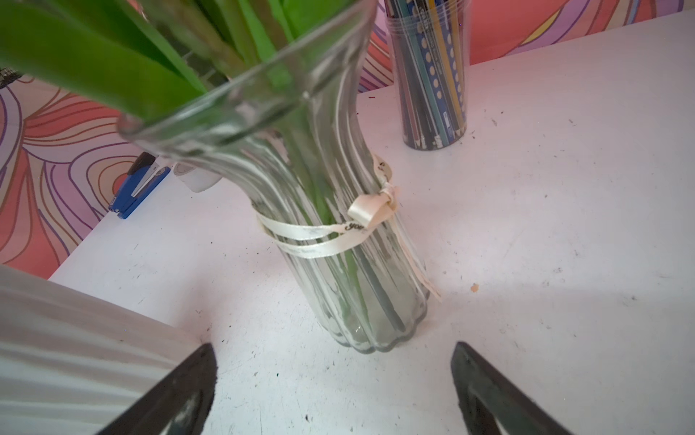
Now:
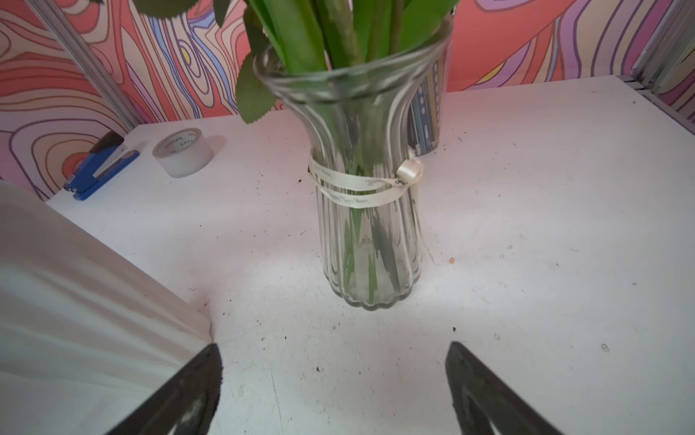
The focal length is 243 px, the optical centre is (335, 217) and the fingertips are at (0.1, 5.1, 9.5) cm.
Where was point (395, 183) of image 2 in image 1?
[345, 230]
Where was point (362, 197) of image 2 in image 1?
[308, 247]
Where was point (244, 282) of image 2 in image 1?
[244, 306]
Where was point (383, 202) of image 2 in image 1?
[341, 249]
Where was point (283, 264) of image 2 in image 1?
[282, 287]
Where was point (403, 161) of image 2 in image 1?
[358, 195]
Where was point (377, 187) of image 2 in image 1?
[322, 235]
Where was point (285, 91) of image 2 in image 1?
[165, 146]
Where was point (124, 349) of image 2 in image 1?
[102, 399]
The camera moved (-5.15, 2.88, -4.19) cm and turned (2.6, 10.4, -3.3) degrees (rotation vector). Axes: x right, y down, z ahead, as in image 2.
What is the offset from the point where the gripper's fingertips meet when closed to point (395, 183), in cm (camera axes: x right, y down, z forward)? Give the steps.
In image 1: (345, 230)
Lens distortion: small
With the camera's turn undone = (345, 230) rotated by (-2.6, -10.4, 3.3) degrees = (300, 241)
Parallax in x = 300 - 395 = -95 px
Pixels from centre = 300 - 335 = -35 px
Depth = (focal length × move right - pixels from centre × move ahead) / parallax = (243 × (-5.15) - (-35) × (-4.19)) / (-95) = (-1251.45 - 146.65) / (-95) = -1398.1 / (-95) = 14.7 cm
Right of the camera ≈ 3.6 cm
Down from the camera ≈ -1.9 cm
From the fingertips = (right, down, depth) - fingertips = (3.6, -1.9, 14.7) - (0.1, 5.1, 9.5) = (3.5, -7.0, 5.2) cm
Between the fingers? no
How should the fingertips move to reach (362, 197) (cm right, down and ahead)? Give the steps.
In image 1: (308, 247)
Lens distortion: small
With the camera's turn undone = (308, 247) rotated by (-2.6, -10.4, 3.3) degrees = (259, 257)
Parallax in x = 259 - 362 = -103 px
Pixels from centre = 259 - 335 = -76 px
Depth = (focal length × move right - pixels from centre × move ahead) / parallax = (243 × (-5.15) - (-76) × (-4.19)) / (-103) = (-1251.45 - 318.44) / (-103) = -1569.89 / (-103) = 15.2 cm
Right of the camera = (x - centre x) × depth / focal length = (362 - 335) × 15.2 / 243 = 1.7 cm
Down from the camera = (y - centre y) × depth / focal length = (197 - 217) × 15.2 / 243 = -1.3 cm
From the fingertips = (right, down, depth) - fingertips = (1.7, -1.3, 15.2) - (0.1, 5.1, 9.5) = (1.6, -6.4, 5.7) cm
Between the fingers? no
